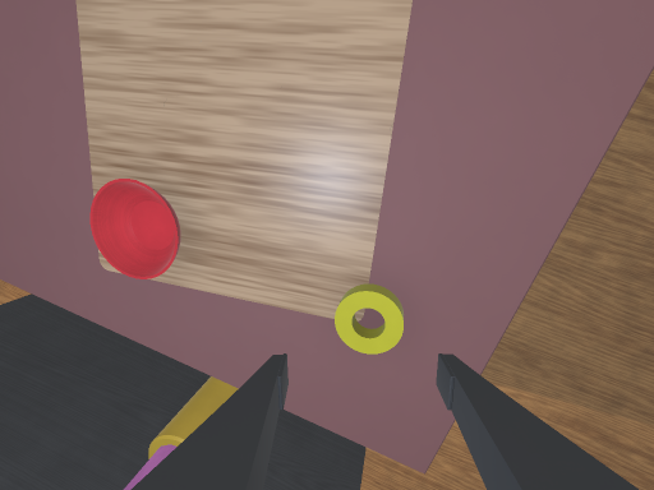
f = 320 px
Q: Looking at this photo, what's the depth of the spot at pixel (x=5, y=352)?
A: 73.1 cm
Q: From the camera's point of view, which is nearer: the bowl at (x=134, y=229) or the spot at pixel (x=146, y=373)?
A: The bowl at (x=134, y=229)
Q: How far does the spot at pixel (x=155, y=280) lie from the point of view of this shot?
A: 38.0 cm
Q: Does the spot at pixel (x=240, y=363) lie beyond 60 cm of the camera?
A: Nope
Q: Could you estimate how far the spot at pixel (x=581, y=351) is from the camera?
A: 103.9 cm
Q: Is the spot at pixel (x=165, y=230) farther from the camera than the spot at pixel (x=635, y=119), or is it the other way around?
A: The spot at pixel (x=635, y=119)
